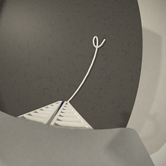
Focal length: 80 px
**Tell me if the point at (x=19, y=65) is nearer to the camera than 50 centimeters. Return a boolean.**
true

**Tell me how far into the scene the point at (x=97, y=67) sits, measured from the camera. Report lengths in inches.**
7.6 inches

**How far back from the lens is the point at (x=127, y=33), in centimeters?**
16.4 centimeters

